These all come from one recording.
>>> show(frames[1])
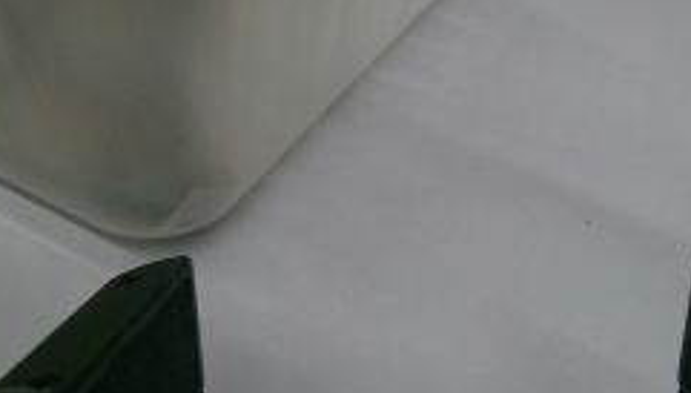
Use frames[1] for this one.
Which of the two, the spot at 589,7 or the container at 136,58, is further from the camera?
The spot at 589,7

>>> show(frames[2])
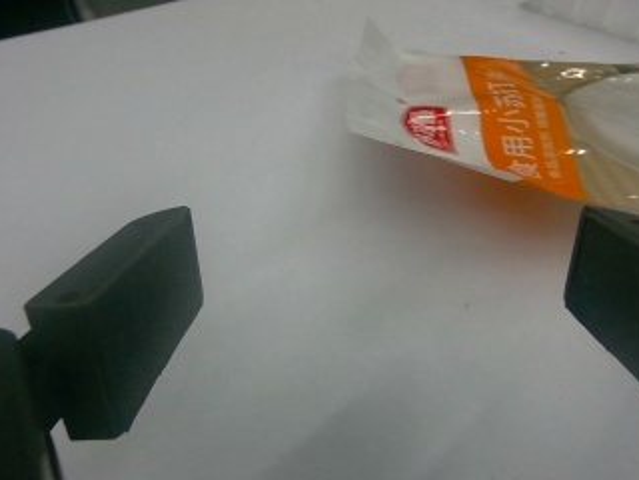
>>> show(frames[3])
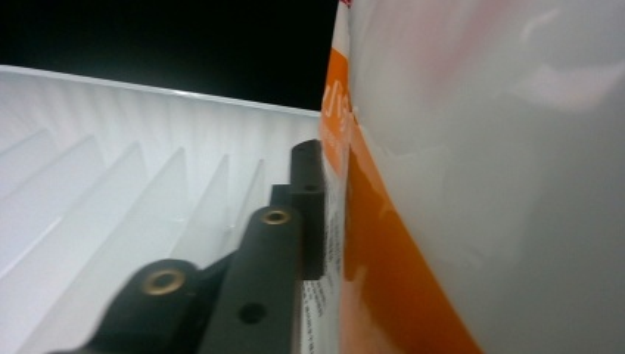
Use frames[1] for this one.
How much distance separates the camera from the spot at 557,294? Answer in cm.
Approximately 15.8 cm

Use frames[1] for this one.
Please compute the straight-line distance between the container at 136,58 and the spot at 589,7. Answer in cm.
Approximately 21.7 cm

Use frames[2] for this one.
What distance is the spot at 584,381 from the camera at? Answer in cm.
Approximately 12.9 cm

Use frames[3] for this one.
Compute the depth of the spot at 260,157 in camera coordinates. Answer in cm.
Approximately 19.3 cm

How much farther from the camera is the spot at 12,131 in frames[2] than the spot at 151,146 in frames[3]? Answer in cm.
4.5 cm

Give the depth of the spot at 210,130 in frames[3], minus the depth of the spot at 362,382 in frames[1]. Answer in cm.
5.3 cm

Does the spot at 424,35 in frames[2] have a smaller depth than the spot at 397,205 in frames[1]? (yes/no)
No

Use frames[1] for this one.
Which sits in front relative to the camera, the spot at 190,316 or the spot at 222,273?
The spot at 190,316

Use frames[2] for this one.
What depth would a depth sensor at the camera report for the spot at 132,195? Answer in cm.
Approximately 19.8 cm

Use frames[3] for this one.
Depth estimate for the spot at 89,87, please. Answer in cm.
Approximately 18.2 cm

